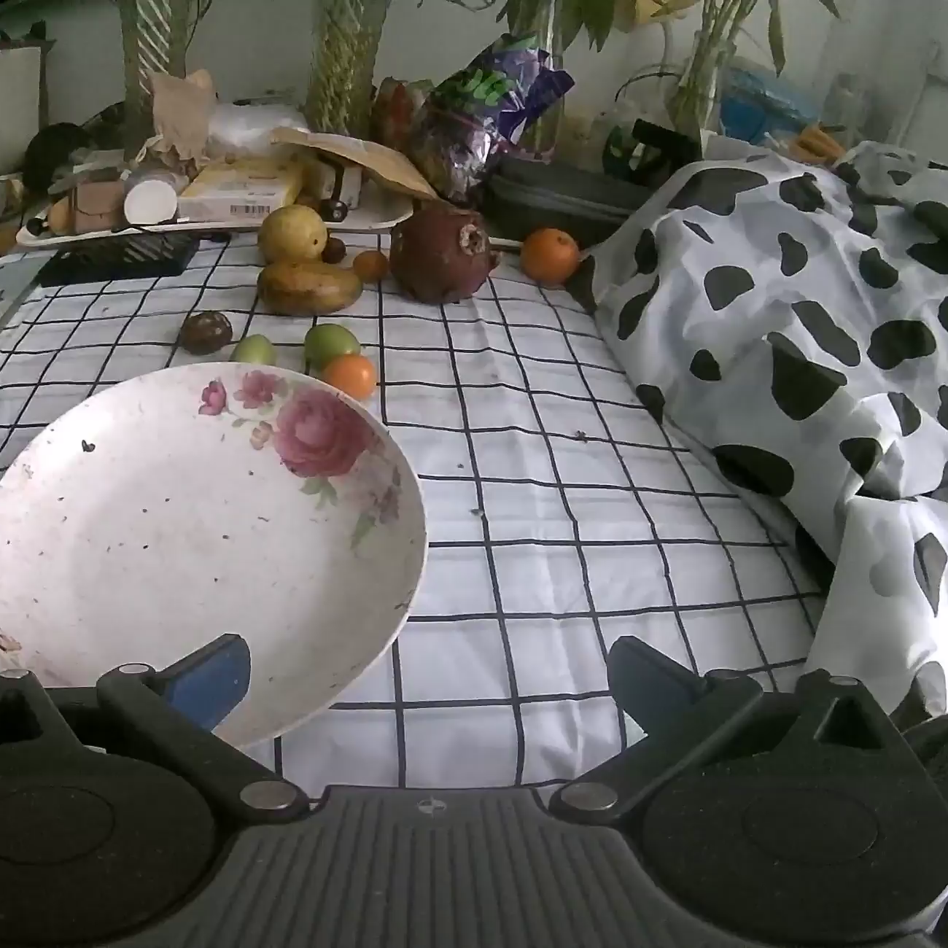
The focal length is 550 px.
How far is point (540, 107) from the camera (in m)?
0.449
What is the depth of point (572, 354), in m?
0.373
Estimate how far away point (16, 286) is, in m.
0.341
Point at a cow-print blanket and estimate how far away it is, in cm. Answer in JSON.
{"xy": [824, 327], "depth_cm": 32.9}
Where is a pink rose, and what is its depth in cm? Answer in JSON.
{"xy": [321, 436], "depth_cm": 26.1}
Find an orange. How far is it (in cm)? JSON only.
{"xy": [548, 258], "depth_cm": 41.7}
